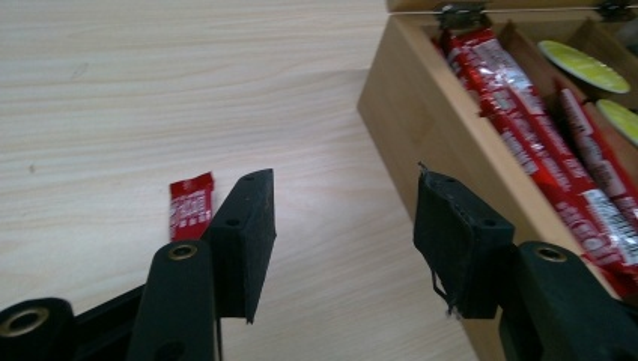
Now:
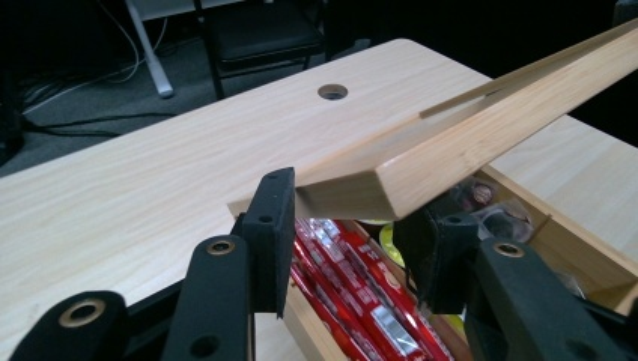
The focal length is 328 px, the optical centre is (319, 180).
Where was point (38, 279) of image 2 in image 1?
[93, 38]
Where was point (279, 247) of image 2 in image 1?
on the gripper
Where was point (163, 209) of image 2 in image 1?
[257, 20]
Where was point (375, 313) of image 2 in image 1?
[590, 195]
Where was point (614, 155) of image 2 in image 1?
out of view
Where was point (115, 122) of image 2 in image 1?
out of view
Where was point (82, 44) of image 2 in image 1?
out of view
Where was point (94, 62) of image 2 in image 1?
out of view
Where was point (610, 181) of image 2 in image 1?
out of view
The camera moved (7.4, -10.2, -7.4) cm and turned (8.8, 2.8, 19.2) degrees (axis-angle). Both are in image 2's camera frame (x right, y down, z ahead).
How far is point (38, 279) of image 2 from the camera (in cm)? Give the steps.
In image 1: (93, 38)
Lens distortion: small
With the camera's turn undone = (93, 38) rotated by (-8.8, -2.8, -19.2) degrees = (51, 173)
Parallax in y = 173 - 279 = -106 px
Pixels from centre = 173 - 180 = -7 px
Depth = (focal length * move down - pixels from centre * move ahead) / parallax = (328 * (-10.2) - (-7) * (-7.4)) / (-106) = (-3345.6 - 51.8) / (-106) = -3397.4 / (-106) = 32.1 cm
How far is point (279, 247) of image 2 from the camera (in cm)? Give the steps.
In image 1: it moves with the camera, so can't triangulate
Estimated depth ~ 7.6 cm
